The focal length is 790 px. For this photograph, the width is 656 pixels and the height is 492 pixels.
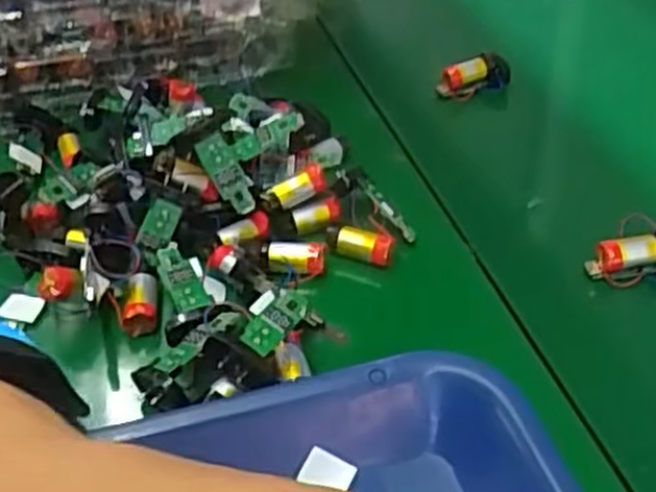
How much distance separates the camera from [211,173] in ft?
1.306

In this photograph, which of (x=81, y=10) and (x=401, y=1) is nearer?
(x=81, y=10)

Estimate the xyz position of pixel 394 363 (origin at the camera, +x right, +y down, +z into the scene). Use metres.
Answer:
(0.027, 0.048, 0.324)

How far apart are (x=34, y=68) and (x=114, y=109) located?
0.058m

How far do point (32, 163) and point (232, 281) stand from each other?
0.581 feet

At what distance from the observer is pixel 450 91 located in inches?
22.00

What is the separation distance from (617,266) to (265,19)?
0.904 feet

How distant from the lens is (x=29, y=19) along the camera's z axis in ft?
1.579

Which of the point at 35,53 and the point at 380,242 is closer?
the point at 380,242

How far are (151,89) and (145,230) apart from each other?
10.3 centimetres

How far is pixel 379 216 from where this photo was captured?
430mm

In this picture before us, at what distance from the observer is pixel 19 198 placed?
0.432 metres

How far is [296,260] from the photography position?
0.410m

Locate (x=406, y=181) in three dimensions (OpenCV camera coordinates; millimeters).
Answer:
(50, -41, 506)

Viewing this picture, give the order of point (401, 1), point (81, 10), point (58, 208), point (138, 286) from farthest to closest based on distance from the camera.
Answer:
1. point (401, 1)
2. point (81, 10)
3. point (58, 208)
4. point (138, 286)

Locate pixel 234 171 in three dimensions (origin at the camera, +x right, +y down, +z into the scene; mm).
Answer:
(-47, -38, 401)

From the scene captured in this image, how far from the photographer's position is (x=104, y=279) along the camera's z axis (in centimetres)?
38.0

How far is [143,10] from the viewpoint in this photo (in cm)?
49.6

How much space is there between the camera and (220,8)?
50.7 centimetres

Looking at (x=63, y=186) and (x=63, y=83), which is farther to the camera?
(x=63, y=83)

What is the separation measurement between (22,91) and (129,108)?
0.084m

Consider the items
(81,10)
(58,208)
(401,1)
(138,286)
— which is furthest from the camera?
(401,1)

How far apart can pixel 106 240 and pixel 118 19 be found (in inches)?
6.70
